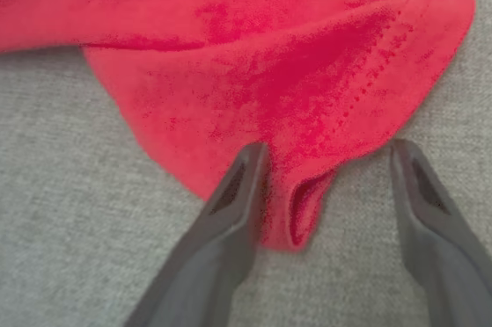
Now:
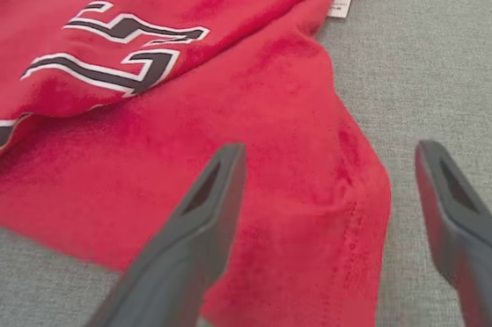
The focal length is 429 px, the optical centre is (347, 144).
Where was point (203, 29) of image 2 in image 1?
moved
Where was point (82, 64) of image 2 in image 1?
moved
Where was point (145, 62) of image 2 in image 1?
moved
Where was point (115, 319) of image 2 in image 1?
on the gripper
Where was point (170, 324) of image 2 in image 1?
on the gripper
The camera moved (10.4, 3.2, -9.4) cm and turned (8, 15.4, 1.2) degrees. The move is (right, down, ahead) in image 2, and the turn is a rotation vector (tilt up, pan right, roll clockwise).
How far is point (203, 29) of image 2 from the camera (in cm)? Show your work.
In image 1: it moved, so can't triangulate
Depth by eye ≈ 22.0 cm
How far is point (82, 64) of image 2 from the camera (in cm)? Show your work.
In image 1: it moved, so can't triangulate
Depth by eye ≈ 18.0 cm
